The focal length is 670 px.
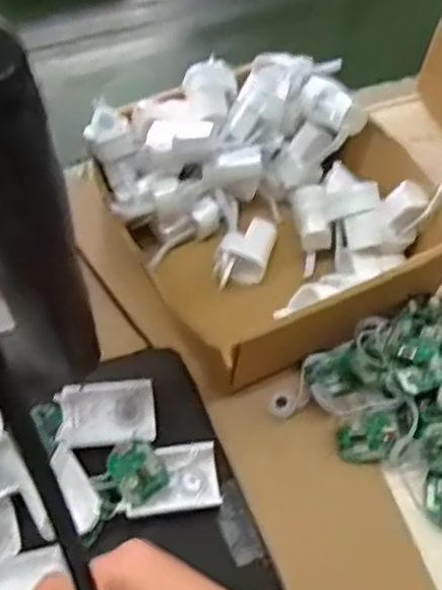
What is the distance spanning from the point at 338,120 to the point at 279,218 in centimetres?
8.7

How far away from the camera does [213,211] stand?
1.623 feet

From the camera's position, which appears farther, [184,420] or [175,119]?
[175,119]

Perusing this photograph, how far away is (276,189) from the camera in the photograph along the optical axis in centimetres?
51.6

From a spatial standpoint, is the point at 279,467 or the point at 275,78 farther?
the point at 275,78

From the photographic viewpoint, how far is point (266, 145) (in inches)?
19.58

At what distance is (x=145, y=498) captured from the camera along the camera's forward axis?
370 mm

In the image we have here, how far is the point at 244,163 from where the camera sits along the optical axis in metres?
0.479

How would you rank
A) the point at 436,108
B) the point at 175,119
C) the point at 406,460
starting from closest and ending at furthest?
the point at 406,460 → the point at 175,119 → the point at 436,108

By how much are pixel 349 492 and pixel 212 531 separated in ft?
0.279

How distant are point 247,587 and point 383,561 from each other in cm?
7.9

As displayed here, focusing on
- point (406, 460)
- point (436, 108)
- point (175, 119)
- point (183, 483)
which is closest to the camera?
point (183, 483)

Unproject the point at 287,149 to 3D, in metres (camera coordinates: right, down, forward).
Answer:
(0.049, -0.110, 0.508)

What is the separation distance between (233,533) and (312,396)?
99mm

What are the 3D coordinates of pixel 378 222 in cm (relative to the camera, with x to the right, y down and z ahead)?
(10.6, -4.9, 46.4)

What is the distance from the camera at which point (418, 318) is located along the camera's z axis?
1.369 feet

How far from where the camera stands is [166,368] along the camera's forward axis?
438 millimetres

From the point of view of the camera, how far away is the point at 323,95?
48.1 centimetres

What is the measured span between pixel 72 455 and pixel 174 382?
0.081 m

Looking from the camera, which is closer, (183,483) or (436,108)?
(183,483)

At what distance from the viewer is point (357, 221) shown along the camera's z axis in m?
0.464

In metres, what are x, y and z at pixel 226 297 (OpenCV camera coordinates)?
(0.003, 0.002, 0.469)

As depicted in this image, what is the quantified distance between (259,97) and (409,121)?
0.168 meters
